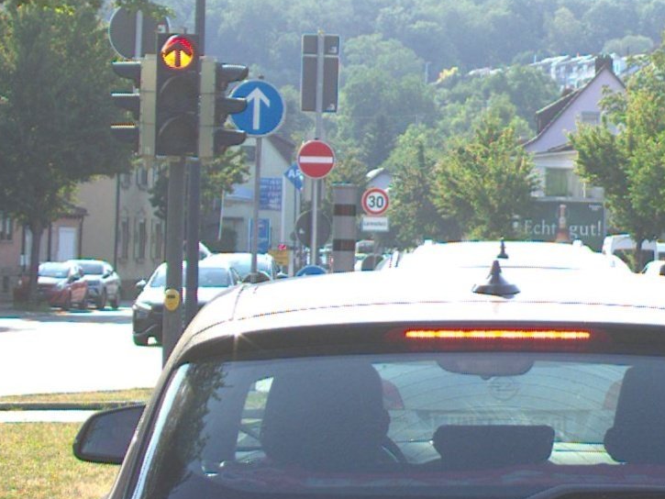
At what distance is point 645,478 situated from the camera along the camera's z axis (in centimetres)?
563

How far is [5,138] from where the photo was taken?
80196mm

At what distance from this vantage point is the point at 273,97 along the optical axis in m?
33.1

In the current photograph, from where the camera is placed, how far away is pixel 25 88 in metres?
78.7

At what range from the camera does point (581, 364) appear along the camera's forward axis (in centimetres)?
553

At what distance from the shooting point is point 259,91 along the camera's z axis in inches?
1287

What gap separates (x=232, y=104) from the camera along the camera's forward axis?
29250 millimetres
